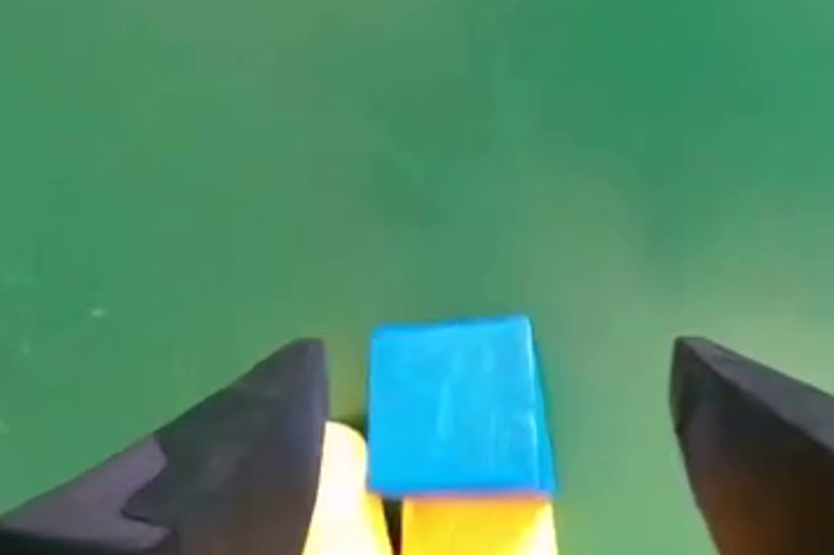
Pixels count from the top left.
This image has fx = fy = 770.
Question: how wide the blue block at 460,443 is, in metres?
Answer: Somewhere near 0.031 m.

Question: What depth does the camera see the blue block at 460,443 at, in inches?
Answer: It's about 5.1 in away.

